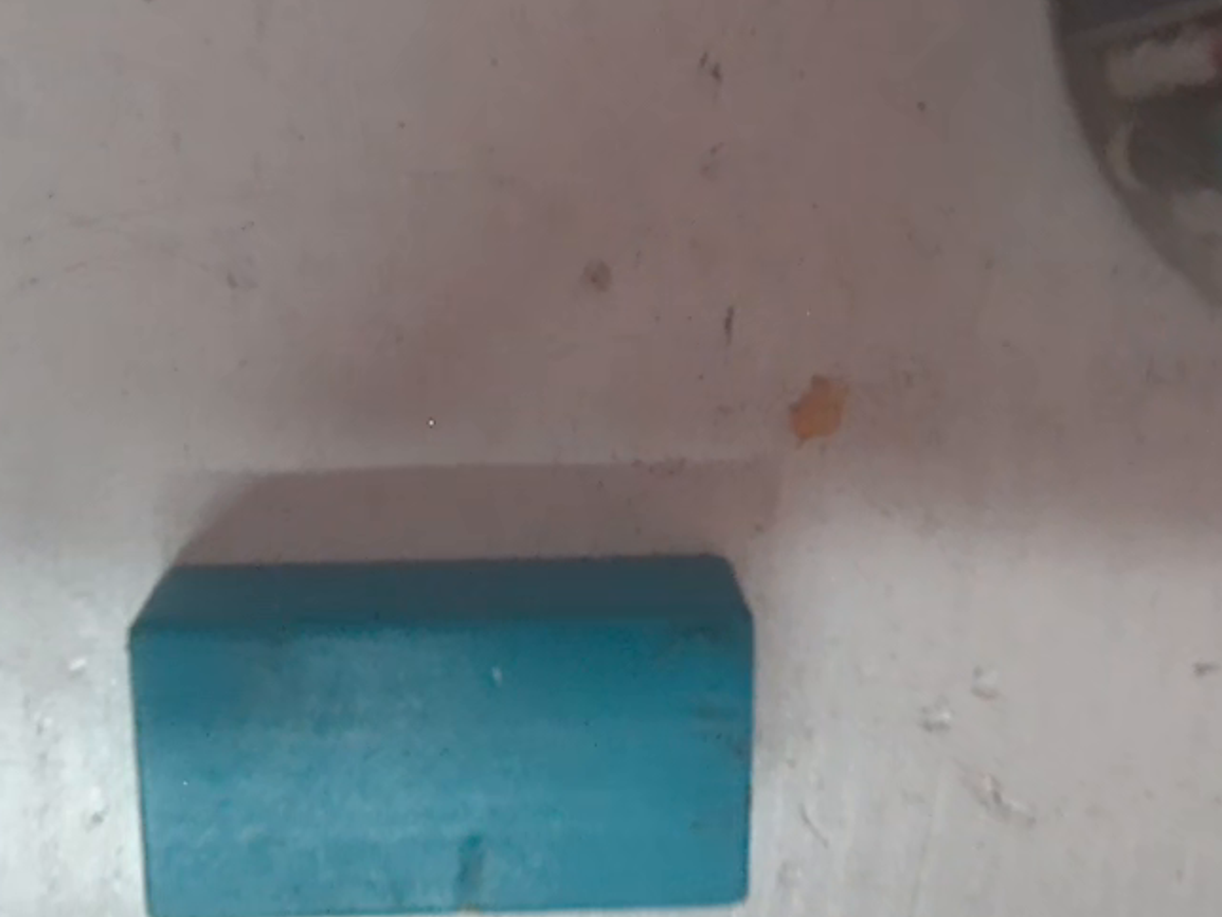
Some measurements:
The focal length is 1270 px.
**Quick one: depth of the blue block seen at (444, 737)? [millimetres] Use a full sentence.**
Along the camera's viewing axis, the blue block seen at (444, 737) is 123 mm out.

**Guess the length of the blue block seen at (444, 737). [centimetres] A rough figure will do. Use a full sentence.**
The length of the blue block seen at (444, 737) is about 6 cm.

